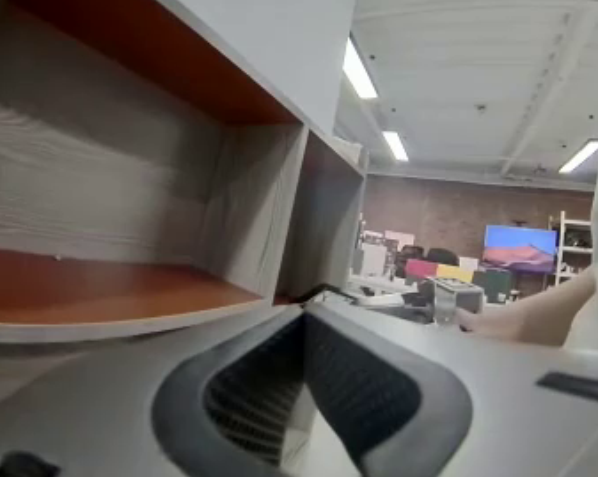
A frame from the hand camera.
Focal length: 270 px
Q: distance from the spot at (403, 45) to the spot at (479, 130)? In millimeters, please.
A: 2073 mm
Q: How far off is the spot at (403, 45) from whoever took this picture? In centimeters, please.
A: 189.5 cm
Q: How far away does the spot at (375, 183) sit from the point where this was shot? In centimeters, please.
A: 517.8 cm
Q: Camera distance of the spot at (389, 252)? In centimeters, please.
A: 264.2 cm
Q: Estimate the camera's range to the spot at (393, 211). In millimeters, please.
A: 5034 mm
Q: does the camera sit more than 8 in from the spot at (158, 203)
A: yes
